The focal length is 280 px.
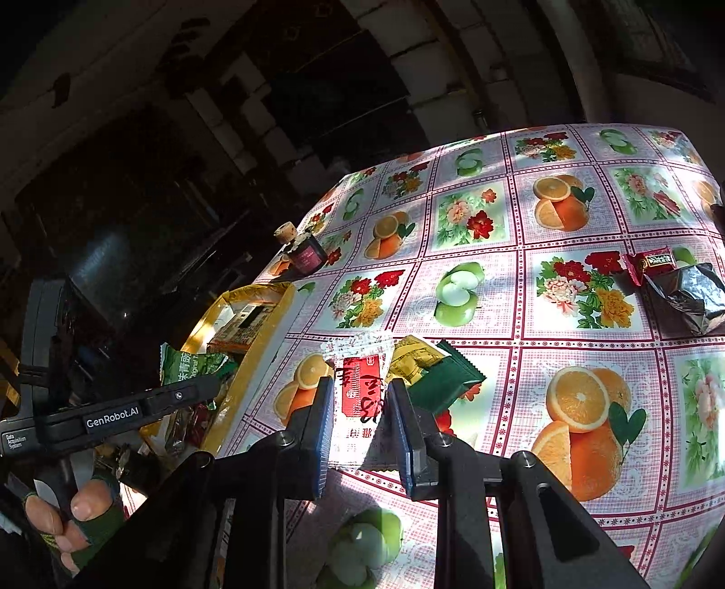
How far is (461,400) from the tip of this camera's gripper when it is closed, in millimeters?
94

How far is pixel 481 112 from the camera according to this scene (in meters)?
1.466

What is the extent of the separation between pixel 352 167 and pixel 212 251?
4.850 ft

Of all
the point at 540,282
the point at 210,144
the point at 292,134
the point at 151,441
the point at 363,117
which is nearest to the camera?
the point at 540,282

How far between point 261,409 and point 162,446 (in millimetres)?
212

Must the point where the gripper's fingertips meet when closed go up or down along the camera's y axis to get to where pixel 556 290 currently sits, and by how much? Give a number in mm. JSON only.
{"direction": "up", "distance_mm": 56}

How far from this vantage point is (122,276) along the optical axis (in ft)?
7.058

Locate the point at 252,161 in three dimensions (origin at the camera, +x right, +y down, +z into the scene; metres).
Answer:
(-1.194, -1.710, 2.661)

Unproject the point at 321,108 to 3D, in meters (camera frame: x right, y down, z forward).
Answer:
(-0.326, -1.832, 1.983)

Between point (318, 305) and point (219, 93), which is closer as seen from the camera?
point (318, 305)

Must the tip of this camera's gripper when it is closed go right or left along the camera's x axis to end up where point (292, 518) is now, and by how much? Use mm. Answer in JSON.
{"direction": "left", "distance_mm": 53}

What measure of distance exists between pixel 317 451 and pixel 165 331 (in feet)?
10.355

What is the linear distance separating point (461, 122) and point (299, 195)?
1890mm

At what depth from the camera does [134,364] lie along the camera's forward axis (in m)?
2.111

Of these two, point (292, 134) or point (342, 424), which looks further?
point (292, 134)

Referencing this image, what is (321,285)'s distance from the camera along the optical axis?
1.346ft

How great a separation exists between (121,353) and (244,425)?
2826 millimetres

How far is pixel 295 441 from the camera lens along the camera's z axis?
0.076 meters

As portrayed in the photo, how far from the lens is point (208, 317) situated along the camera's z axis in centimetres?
44.3

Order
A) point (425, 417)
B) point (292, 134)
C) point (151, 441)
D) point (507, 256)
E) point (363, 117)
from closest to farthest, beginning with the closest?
point (425, 417) → point (507, 256) → point (151, 441) → point (363, 117) → point (292, 134)

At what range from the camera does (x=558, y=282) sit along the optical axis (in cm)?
19.9

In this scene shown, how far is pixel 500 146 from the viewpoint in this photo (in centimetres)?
33.4

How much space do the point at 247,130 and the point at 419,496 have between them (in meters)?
3.293

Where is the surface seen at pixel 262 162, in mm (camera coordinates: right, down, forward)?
(-1068, -1673, 2651)

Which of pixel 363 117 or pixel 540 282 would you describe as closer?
pixel 540 282

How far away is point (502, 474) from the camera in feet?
0.208

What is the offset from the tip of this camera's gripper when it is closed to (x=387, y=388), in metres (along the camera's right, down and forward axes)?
(0.012, -0.003, -0.009)
